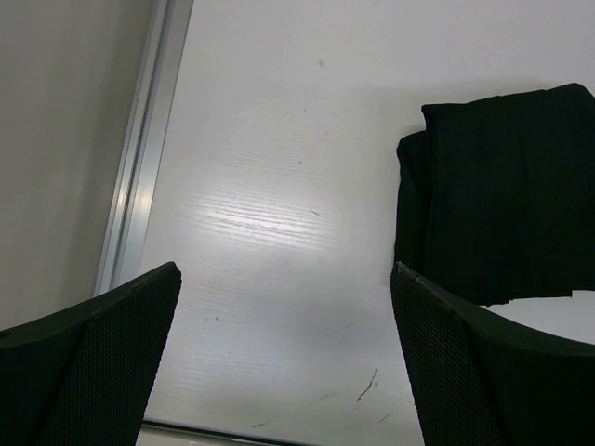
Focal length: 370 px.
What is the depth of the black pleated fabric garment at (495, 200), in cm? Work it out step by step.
Actual span ~ 21.2 cm
Opposite edges: (495, 98), (495, 303)
Apparent span = 303 - 98 = 205 px
Depth = focal length * actual span / apparent span = 370 * 21.2 / 205 = 38.3 cm
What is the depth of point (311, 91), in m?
0.408
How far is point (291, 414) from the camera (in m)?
0.385
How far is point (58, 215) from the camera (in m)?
0.393
